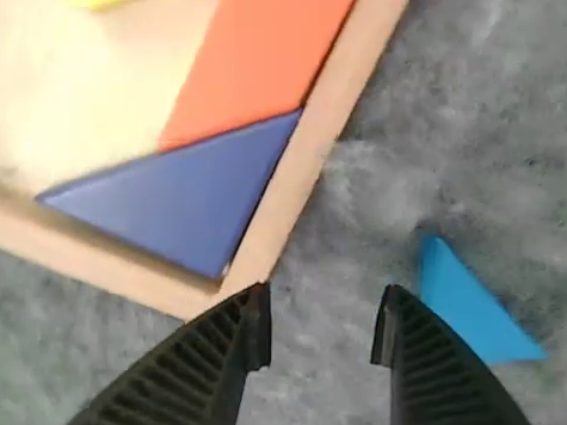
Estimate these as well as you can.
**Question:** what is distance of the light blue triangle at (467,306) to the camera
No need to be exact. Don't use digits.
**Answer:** one hundred thirty-eight millimetres

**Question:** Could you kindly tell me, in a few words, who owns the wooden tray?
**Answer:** Can't tell from the photo.

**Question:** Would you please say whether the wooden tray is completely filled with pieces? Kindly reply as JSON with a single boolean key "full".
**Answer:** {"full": false}

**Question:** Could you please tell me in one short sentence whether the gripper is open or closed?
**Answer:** The gripper is open.

